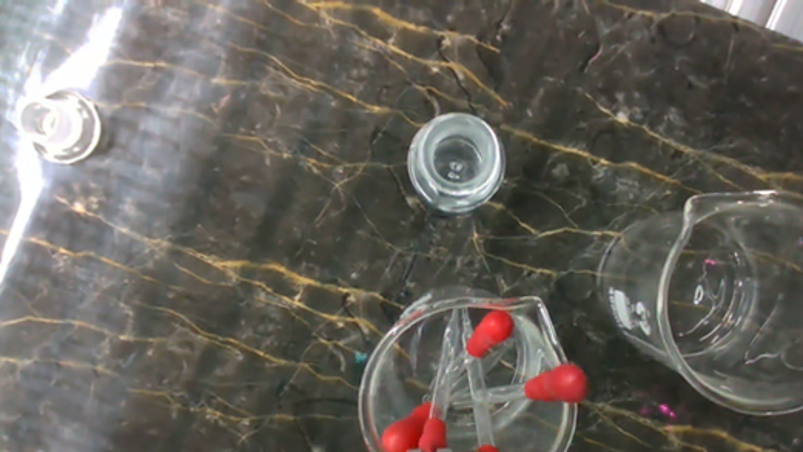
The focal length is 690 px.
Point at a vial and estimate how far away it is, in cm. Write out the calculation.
Position in the image: (455, 151)
Edge pixels: (434, 119), (477, 206)
Apparent span = sqrt((477 - 434)^2 + (206 - 119)^2) = 97 px
Actual span: about 4.3 cm
Depth = focal length * actual span / apparent span = 690 * 4.3 / 97 = 30.6 cm
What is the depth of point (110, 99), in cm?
36.7
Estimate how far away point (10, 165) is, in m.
0.369
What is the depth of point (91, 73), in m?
0.367
